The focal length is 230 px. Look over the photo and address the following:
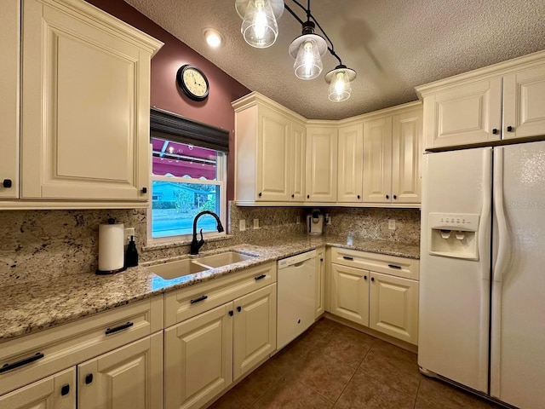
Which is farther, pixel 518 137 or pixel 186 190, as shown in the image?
pixel 186 190

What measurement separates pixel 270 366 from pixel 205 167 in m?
1.87

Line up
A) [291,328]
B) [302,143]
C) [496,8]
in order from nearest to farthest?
[496,8], [291,328], [302,143]

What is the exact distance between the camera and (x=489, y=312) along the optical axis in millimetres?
1516

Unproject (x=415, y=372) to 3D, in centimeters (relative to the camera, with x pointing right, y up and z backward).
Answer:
(116, -137, -184)

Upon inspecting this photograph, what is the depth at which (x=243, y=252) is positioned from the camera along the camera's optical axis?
207 centimetres

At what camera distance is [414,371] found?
6.10 feet

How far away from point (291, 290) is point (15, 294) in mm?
1759

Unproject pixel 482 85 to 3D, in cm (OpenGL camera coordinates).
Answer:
(147, 83, -159)

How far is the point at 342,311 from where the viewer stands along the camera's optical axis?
2.46 m

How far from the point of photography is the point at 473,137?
1616mm

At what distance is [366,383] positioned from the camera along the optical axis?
1743mm

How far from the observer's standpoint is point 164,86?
1830 mm

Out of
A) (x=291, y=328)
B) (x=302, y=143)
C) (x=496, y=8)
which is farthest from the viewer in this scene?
(x=302, y=143)

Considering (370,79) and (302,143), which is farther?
(302,143)

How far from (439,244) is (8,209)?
254 centimetres

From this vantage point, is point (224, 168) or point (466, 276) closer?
point (466, 276)

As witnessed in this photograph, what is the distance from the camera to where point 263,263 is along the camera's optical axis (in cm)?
179

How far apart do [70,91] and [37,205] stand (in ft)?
1.91

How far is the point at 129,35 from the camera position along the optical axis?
1.34 metres

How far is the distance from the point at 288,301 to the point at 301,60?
6.06ft

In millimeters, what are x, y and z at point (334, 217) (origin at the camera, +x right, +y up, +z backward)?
(855, -183, -3131)

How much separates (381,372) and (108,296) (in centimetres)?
206
